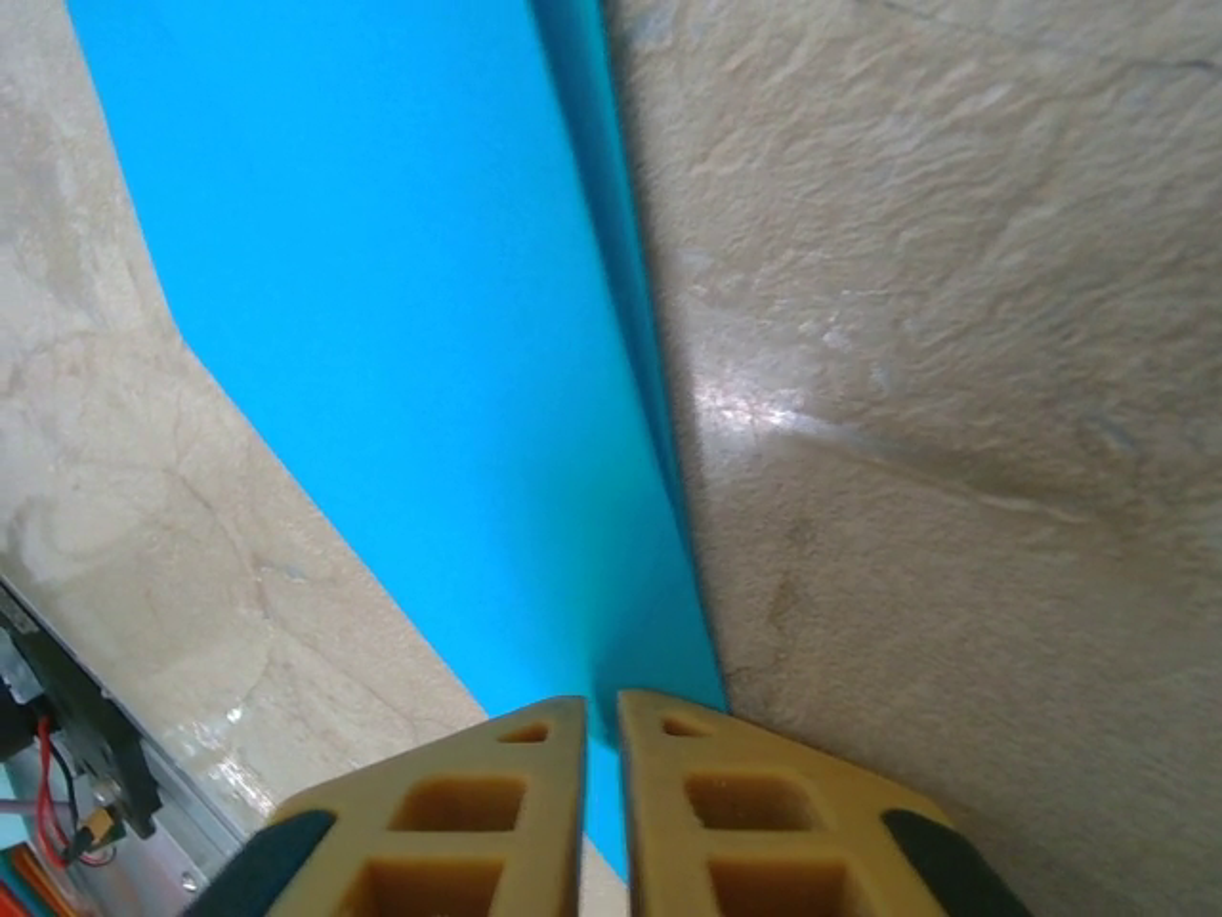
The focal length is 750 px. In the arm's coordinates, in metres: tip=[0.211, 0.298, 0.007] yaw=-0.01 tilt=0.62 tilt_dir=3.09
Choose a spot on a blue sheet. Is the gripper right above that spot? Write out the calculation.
Blue sheet: pixel (392, 272)
Going straight down, the gripper lands at: (618, 718)
Offset right in the picture ≈ -0.030 m
Offset up in the picture ≈ 0.054 m
Picture right, in the arm's axes = (cos(yaw), sin(yaw)) = (cos(-0.01), sin(-0.01)) = (1.000, -0.010)
Picture up, in the arm's axes = (-sin(yaw), cos(yaw)) = (0.010, 1.000)
Move = offset right * picture right + offset up * picture up = -0.030 * (1.000, -0.010) + 0.054 * (0.010, 1.000) = (-0.029, 0.054) m
New position = tip + move = (0.211, 0.298) + (-0.029, 0.054) = (0.182, 0.352) m
Length of the move = sqrt((-0.029)^2 + 0.054^2) = 0.061 m
Lined up (within 0.02 m)? 0.061 >= 0.02, so no
